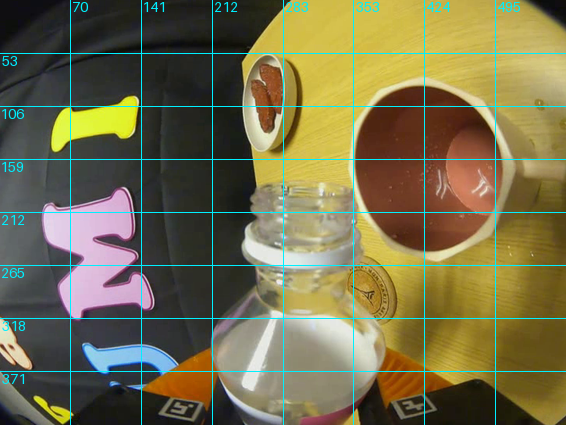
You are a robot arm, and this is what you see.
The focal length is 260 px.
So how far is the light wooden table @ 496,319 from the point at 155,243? 70.0 cm
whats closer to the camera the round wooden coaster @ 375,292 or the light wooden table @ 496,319 The light wooden table
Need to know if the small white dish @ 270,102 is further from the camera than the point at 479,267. Yes
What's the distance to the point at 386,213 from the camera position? 14.1 cm
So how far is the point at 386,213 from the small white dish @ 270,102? 38.0 cm
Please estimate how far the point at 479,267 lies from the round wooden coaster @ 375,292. 13.7 cm
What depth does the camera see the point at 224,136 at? 70.0 cm
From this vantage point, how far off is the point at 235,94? 72.1 cm
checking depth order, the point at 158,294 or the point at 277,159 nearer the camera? The point at 277,159
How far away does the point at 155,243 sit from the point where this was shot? 61.2 cm
